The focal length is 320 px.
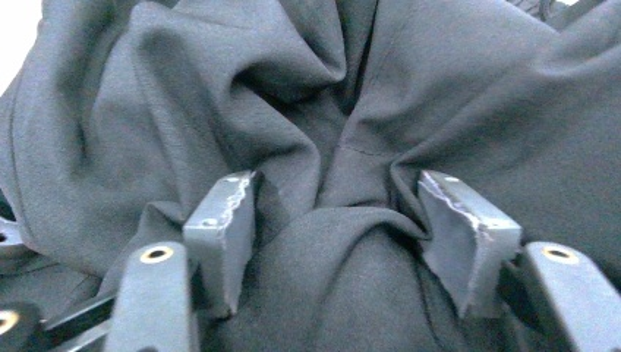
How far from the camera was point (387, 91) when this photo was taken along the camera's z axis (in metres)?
0.108

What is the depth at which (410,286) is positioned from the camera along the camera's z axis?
0.275 ft

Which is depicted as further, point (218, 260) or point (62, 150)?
point (62, 150)

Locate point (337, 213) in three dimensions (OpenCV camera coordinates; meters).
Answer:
(0.008, 0.011, 0.090)

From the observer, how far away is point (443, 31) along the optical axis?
0.098 m

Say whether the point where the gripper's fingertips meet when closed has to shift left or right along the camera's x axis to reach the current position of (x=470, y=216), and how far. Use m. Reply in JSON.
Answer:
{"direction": "right", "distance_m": 0.029}

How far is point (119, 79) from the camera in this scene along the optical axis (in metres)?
0.101

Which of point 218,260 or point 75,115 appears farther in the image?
point 75,115

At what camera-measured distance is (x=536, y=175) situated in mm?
91

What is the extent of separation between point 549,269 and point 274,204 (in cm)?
6.7

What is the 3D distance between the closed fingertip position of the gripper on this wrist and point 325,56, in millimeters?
50

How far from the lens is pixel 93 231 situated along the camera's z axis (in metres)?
0.097

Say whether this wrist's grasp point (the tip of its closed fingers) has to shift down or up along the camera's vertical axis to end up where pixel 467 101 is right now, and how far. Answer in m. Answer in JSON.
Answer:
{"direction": "up", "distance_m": 0.029}

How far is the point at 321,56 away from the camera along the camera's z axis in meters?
0.115

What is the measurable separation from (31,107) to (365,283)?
4.65 inches

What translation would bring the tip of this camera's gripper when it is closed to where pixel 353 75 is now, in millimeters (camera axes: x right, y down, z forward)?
(8, -45, 10)

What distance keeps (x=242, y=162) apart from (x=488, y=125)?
0.076 meters

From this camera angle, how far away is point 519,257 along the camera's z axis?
0.224 ft

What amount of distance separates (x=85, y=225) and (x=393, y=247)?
0.092 meters

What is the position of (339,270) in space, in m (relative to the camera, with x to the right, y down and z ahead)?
(0.007, 0.024, 0.082)

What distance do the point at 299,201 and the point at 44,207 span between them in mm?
77

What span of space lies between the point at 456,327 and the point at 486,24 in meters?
0.088

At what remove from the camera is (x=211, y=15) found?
3.78 inches

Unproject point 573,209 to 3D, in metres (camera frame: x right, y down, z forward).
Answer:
(0.072, 0.009, 0.087)
